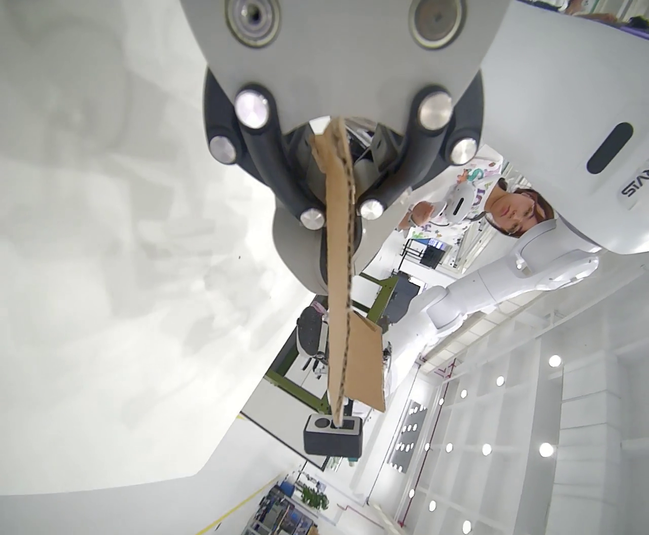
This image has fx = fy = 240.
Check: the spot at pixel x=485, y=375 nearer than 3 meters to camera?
No.
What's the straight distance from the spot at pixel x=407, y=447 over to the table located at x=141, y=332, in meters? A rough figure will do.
6.7 meters.
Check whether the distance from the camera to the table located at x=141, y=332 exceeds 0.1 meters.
Yes.
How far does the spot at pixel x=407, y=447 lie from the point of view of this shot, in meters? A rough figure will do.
5.5 meters.
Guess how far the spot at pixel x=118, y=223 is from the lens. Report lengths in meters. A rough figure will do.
0.2 meters.
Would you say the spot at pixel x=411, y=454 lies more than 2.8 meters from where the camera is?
Yes.
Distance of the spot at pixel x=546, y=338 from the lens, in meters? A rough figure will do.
4.1 meters.
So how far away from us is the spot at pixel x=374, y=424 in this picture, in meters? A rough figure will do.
5.6 meters.
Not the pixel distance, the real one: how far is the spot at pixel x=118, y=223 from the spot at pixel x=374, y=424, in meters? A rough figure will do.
6.5 meters.
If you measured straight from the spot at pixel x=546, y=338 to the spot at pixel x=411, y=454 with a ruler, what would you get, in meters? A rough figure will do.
3.8 meters.
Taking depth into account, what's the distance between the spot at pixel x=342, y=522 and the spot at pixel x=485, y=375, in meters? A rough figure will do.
4.2 meters.
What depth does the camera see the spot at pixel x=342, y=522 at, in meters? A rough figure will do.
4.5 meters.
